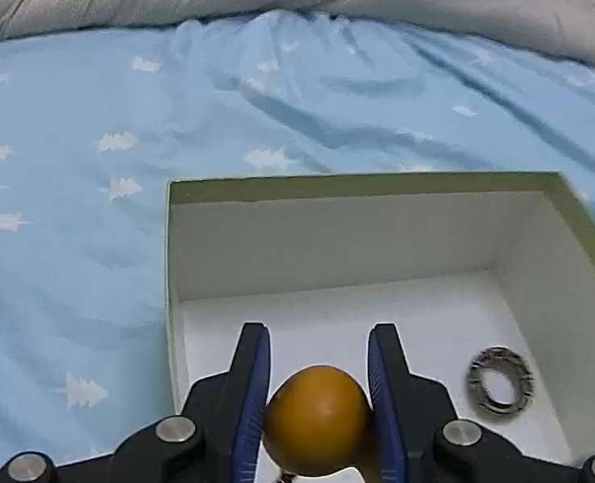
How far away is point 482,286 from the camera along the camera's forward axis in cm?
34.7

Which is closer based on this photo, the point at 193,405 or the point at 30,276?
the point at 193,405

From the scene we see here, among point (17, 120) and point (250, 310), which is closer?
point (250, 310)

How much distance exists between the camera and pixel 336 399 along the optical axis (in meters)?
0.103

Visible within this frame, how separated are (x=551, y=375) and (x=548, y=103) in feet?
1.281

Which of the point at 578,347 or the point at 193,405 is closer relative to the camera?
the point at 193,405

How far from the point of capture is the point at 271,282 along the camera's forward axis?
306 mm

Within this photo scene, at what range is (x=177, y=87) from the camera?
0.455 metres

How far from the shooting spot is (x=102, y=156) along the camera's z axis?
0.382 m

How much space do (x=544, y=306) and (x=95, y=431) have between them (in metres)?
0.291

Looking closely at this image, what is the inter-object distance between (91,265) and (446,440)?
11.48 inches

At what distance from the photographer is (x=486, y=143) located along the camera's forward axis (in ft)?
1.517

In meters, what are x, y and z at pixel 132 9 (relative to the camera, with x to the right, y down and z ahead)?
(-0.195, -0.267, 0.507)

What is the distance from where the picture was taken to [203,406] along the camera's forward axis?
90 mm

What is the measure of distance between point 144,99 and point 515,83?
0.442 meters

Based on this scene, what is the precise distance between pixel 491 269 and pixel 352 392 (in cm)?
28.3

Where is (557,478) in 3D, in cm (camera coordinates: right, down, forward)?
(4.4, 4.1, 6.9)

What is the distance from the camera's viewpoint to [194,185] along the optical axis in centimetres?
23.0

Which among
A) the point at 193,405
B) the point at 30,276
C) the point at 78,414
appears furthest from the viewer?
the point at 30,276

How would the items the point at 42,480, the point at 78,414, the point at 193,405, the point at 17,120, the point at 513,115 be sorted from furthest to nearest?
the point at 513,115
the point at 17,120
the point at 78,414
the point at 193,405
the point at 42,480

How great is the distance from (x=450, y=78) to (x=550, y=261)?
326mm

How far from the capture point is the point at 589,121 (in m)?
0.536

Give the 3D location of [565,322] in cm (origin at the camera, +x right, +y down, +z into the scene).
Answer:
(17.2, 5.5, 28.2)
